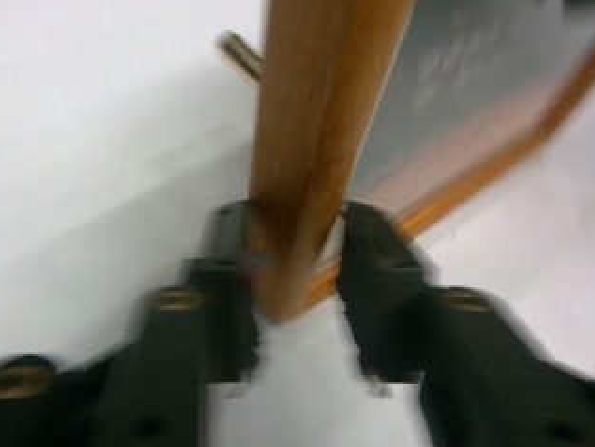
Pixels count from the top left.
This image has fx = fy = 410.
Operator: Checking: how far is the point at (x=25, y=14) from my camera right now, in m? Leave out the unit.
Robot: 0.209
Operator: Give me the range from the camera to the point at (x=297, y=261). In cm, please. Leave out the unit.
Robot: 9.8
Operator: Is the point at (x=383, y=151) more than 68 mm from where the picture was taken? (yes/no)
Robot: Yes
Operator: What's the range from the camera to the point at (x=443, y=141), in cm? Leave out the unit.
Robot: 13.8
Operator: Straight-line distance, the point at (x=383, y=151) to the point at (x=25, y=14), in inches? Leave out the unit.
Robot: 8.7
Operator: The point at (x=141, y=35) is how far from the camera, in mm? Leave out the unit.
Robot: 218
